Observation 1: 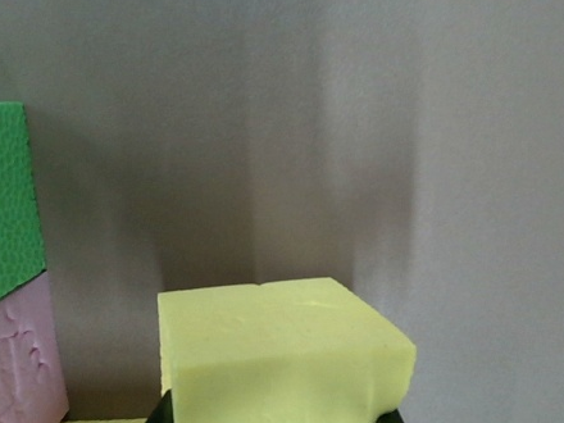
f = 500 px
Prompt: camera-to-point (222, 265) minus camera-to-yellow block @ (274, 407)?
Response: 0.066 m

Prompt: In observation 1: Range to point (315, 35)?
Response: 0.170 m

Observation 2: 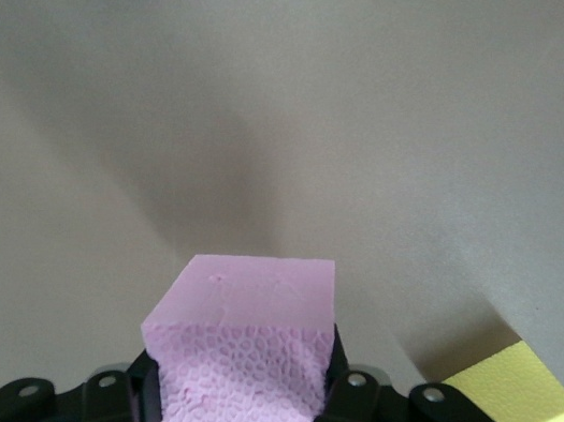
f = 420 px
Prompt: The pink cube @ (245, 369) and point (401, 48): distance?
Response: 0.187 m

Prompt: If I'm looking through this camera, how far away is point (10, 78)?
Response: 0.248 m

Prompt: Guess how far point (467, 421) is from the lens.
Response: 0.098 m

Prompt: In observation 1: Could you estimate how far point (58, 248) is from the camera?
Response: 0.186 m

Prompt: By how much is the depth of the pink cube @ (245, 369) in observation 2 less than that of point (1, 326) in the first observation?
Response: 0.033 m

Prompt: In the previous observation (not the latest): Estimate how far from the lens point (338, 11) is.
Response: 0.168 m

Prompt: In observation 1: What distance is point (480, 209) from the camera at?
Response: 0.180 m

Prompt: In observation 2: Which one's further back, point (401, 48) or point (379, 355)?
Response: Point (379, 355)

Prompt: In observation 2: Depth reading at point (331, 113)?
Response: 0.239 m

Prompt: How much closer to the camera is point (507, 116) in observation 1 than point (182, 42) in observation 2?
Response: 0.061 m

